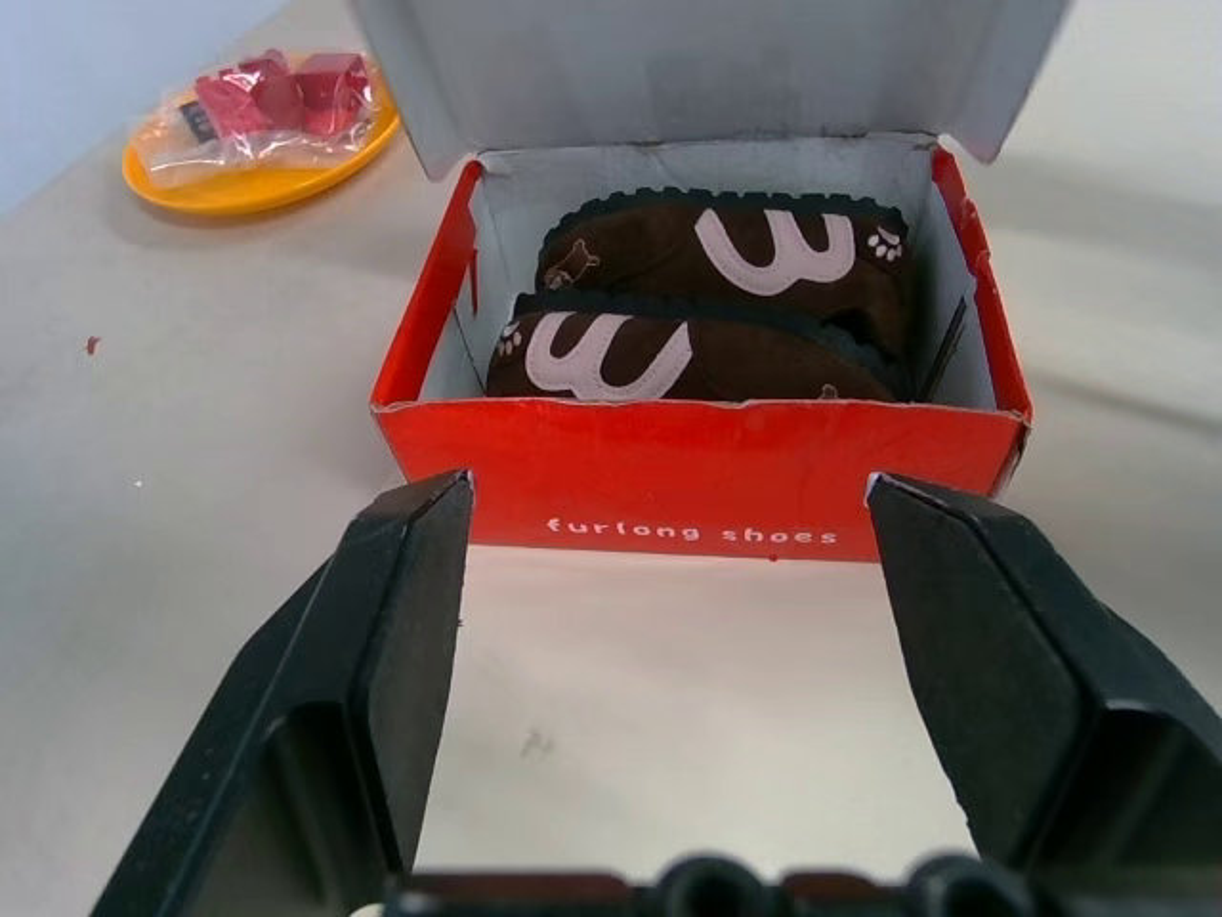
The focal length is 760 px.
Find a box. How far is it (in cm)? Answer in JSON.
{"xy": [583, 100], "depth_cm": 28.5}
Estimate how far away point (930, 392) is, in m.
0.273
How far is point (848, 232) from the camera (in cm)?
27.7
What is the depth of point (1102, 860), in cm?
6.5
